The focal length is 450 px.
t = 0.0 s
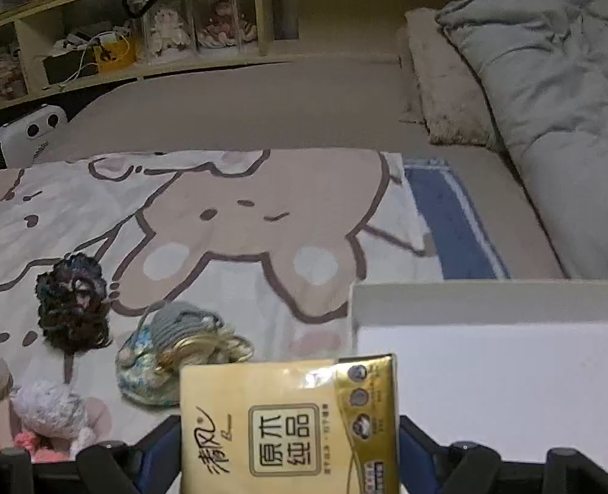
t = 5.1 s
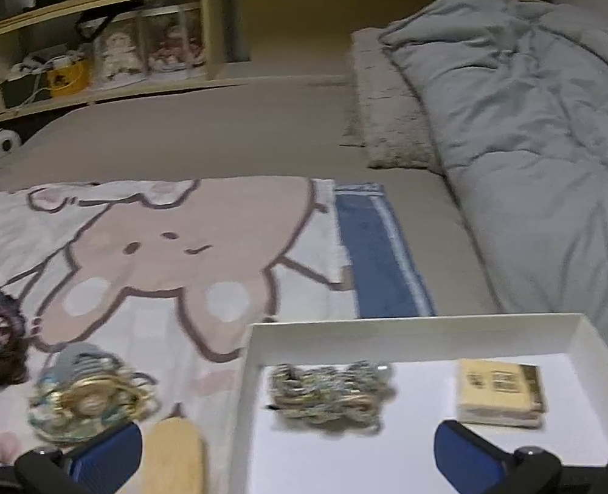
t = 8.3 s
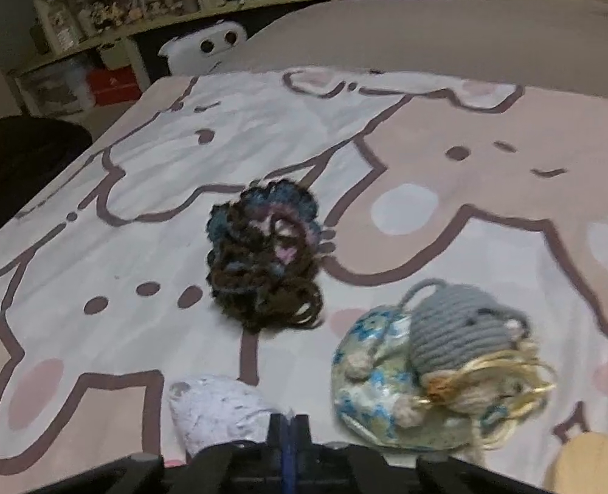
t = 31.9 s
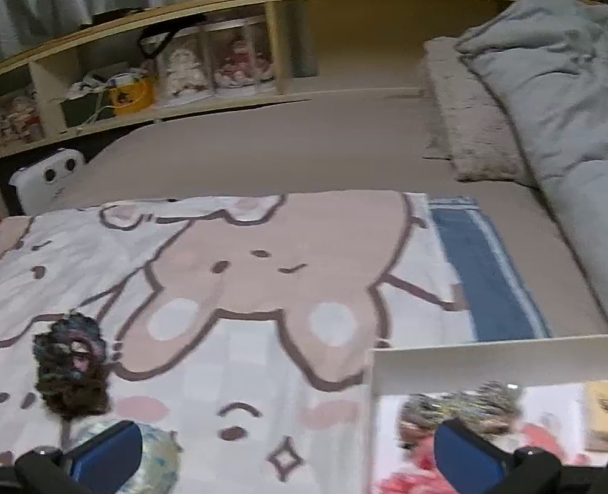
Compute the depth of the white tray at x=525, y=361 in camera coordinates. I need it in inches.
12.6
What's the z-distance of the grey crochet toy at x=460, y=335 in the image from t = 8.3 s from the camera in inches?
7.2
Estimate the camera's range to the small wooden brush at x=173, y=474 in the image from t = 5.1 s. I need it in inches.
11.2
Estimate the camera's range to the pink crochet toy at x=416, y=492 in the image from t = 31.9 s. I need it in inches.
9.5
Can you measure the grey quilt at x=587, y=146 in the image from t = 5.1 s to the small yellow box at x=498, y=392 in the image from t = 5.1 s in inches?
16.4
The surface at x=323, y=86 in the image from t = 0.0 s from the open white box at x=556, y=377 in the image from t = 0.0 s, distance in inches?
31.8
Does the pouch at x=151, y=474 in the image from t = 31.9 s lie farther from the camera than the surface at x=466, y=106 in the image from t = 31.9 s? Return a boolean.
false
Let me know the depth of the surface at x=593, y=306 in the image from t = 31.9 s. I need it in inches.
17.2
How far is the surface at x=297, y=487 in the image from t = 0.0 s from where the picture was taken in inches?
4.4
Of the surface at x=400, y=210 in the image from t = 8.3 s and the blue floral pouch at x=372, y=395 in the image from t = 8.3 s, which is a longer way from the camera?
surface at x=400, y=210 in the image from t = 8.3 s
